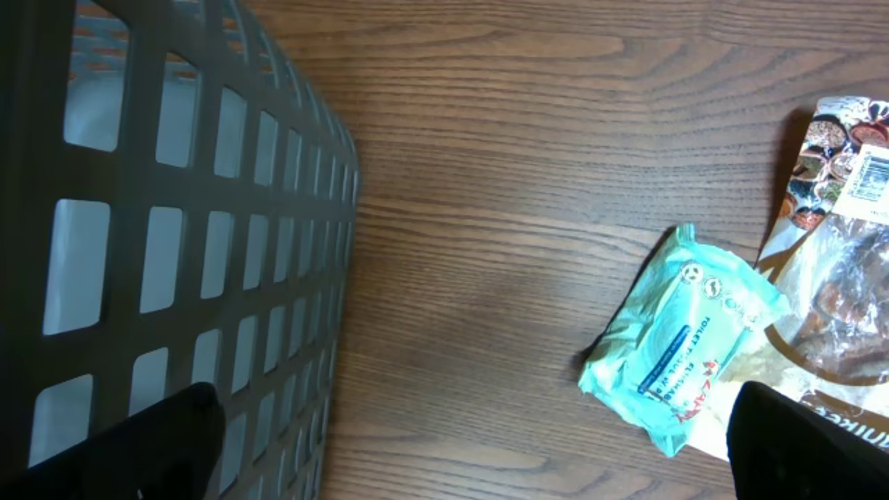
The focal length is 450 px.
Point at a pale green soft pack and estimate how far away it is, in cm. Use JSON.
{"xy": [702, 300], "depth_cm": 26.4}
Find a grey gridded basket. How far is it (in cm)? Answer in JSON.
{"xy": [181, 175], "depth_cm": 11.3}
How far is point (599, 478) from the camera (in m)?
0.302
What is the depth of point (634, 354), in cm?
27.2
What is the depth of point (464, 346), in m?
0.314
